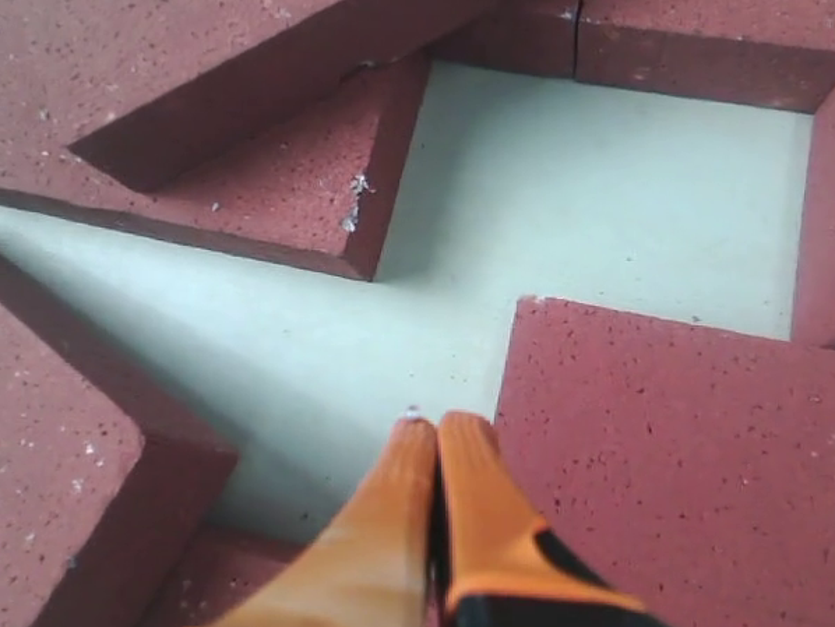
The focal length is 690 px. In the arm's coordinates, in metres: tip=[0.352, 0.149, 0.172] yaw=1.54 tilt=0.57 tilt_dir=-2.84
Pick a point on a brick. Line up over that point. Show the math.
Brick: pixel (697, 453)
Spot straight below the gripper: (511, 438)
Offset right in the image ≈ 0.066 m
Offset up in the image ≈ -0.004 m
Image right, in the arm's axes = (cos(yaw), sin(yaw)) = (cos(1.54), sin(1.54)) = (0.031, 1.000)
Image up, in the arm's axes = (-sin(yaw), cos(yaw)) = (-1.000, 0.031)
Move = offset right × image right + offset up × image up = 0.066 × (0.031, 1.000) + (-0.004) × (-1.000, 0.031) = (0.006, 0.066) m
New position = tip + move = (0.352, 0.149) + (0.006, 0.066) = (0.358, 0.215) m
Length of the move = √(0.006² + 0.066²) = 0.066 m
Already lined up (within 0.02 m)? 0.066 ≥ 0.02, so no
